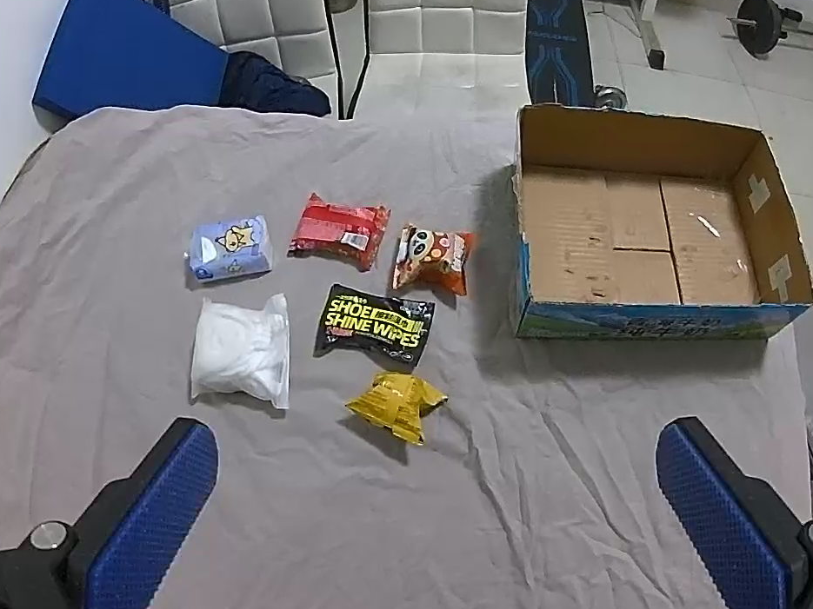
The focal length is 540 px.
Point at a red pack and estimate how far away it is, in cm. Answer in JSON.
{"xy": [340, 230], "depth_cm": 64.2}
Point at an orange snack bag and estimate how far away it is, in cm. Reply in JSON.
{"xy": [432, 258], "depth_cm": 59.2}
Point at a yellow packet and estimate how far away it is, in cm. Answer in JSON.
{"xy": [395, 407], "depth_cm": 51.0}
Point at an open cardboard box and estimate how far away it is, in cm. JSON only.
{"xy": [649, 230], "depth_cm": 65.5}
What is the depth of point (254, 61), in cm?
115.6
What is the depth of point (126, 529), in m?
0.08
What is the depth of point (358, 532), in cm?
48.3
